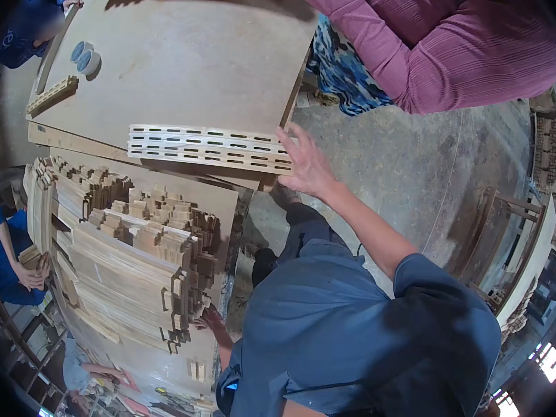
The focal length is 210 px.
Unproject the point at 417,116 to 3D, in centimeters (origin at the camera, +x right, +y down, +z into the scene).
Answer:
(98.4, -64.6, 116.7)

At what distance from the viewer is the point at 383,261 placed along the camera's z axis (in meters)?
0.39

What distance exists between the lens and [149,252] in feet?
0.93

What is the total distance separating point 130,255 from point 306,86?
1.19m

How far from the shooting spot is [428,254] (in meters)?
1.43

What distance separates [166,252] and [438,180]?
5.783 feet

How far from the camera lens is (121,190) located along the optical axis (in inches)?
18.56

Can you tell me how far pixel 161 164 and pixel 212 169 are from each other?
0.489 feet

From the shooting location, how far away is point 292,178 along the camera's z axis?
43.7cm

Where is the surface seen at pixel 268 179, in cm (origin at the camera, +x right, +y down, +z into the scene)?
(-2.2, -6.9, 50.1)

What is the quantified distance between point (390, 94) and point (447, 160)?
5.029 ft

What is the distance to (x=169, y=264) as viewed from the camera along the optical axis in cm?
28.2

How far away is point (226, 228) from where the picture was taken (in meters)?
0.55

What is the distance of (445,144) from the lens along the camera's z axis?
4.089 ft

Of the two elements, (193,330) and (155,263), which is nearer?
(155,263)

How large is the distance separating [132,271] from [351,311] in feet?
1.03

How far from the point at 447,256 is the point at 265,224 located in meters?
1.66

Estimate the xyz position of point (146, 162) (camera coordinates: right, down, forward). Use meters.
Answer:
(-0.355, -0.121, 0.488)

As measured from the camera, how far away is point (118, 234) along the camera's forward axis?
11.63 inches
